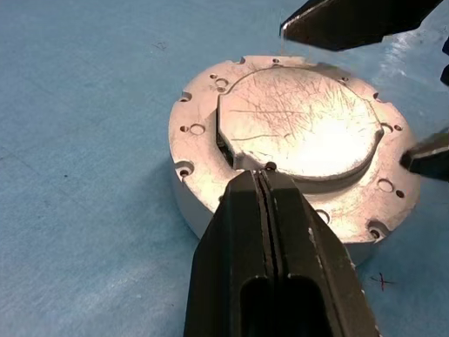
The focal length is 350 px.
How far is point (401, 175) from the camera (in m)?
0.115
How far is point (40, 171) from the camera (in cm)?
13.5
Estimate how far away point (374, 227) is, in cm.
10.3
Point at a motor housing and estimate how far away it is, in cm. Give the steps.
Position in the image: (296, 151)
Endpoints: (169, 133), (419, 176)
Span in pixels = sqrt((419 - 169)^2 + (176 - 133)^2) = 254 px
Physical span ≈ 8.6 cm
Depth = focal length * physical span / span in pixels = 350 * 8.6 / 254 = 11.9 cm
